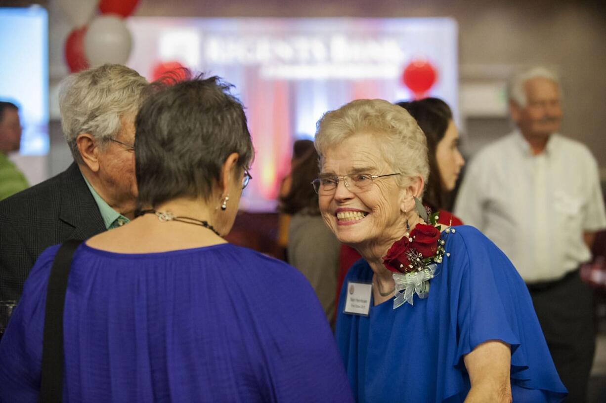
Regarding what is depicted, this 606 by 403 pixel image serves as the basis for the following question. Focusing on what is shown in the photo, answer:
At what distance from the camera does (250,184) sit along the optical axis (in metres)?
8.84

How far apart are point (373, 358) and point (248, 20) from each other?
24.6 ft

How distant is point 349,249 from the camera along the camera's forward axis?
9.10ft

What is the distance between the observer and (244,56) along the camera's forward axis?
8820 millimetres

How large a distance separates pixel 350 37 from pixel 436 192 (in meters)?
6.34

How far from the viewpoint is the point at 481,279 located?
1.77 m

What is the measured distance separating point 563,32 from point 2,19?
7.13 m

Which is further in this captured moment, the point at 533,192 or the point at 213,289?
the point at 533,192

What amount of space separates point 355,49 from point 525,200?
5.13 metres

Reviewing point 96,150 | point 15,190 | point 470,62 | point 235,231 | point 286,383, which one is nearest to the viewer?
point 286,383

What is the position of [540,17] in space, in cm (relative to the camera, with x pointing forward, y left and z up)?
(944, -319, 249)

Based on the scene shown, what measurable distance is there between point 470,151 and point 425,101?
647cm

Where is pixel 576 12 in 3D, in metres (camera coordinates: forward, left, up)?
(9.51, -3.71, 2.57)

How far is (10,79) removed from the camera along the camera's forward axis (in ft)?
26.1

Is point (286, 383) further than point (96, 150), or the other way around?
point (96, 150)

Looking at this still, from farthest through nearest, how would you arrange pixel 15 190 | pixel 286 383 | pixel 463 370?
pixel 15 190
pixel 463 370
pixel 286 383

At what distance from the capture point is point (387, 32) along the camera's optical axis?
8.81 metres

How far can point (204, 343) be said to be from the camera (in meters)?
1.29

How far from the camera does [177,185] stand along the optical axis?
4.48 feet

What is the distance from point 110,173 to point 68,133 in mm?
173

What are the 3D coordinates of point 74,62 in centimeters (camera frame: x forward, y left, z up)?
(526, 171, 104)

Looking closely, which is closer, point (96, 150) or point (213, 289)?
point (213, 289)

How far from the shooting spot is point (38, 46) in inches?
320
